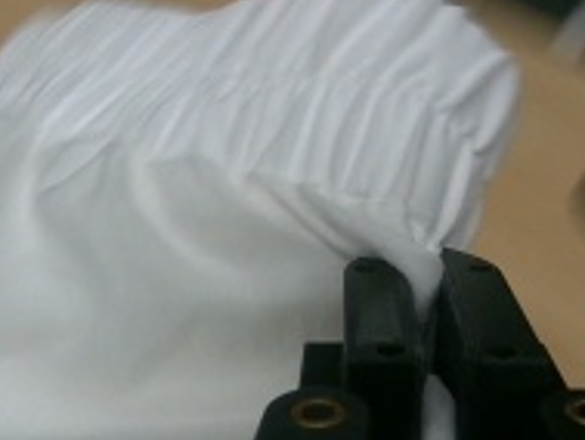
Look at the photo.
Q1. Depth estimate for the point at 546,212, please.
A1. Roughly 0.252 metres

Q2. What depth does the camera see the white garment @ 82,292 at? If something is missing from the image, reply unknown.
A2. Roughly 0.179 metres

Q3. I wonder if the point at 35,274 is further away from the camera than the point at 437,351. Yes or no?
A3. Yes

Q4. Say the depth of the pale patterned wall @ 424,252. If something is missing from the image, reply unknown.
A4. unknown

